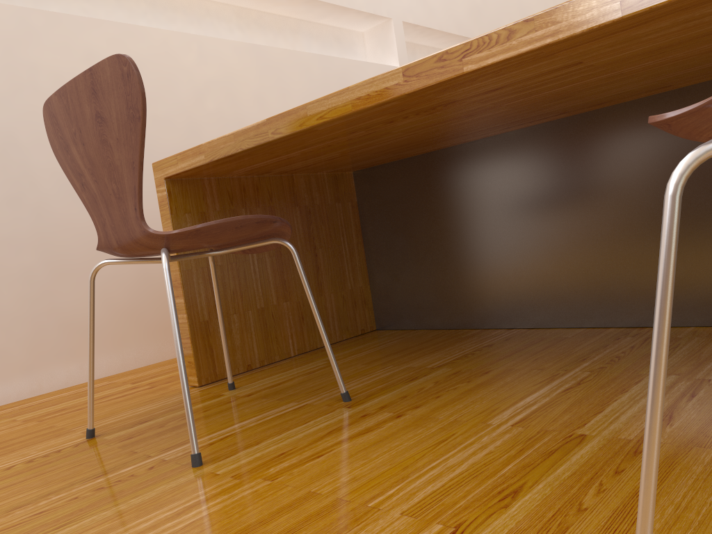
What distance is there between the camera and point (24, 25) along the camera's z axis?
1.94 metres

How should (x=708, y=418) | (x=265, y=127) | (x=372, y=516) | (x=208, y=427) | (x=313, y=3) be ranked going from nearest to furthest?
(x=372, y=516) < (x=708, y=418) < (x=208, y=427) < (x=265, y=127) < (x=313, y=3)

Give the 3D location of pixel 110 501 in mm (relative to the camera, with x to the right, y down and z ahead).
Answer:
(-361, 345, 908)

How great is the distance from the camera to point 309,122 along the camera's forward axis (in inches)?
48.0

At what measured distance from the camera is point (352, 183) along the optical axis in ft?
6.98

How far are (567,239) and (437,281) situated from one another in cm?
45

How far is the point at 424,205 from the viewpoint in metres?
1.95

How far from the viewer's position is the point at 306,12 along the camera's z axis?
3.04 metres

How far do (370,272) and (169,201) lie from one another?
0.78m

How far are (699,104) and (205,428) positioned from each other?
105cm

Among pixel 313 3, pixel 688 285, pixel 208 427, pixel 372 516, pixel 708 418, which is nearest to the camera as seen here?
pixel 372 516

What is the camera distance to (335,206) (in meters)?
2.06

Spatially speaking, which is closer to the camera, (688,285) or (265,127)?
(265,127)

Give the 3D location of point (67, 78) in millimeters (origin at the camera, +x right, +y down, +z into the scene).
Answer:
(-949, -620, 2026)

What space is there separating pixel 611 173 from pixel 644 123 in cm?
14

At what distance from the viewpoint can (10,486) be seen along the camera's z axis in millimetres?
1050

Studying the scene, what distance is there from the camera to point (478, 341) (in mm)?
1694

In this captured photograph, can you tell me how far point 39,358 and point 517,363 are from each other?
1435mm

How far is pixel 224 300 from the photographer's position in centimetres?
171

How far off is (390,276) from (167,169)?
0.83 metres

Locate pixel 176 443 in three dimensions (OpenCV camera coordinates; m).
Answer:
(-0.34, 0.33, 1.15)

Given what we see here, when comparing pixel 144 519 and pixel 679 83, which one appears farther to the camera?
pixel 679 83

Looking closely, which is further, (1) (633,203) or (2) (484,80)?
(1) (633,203)
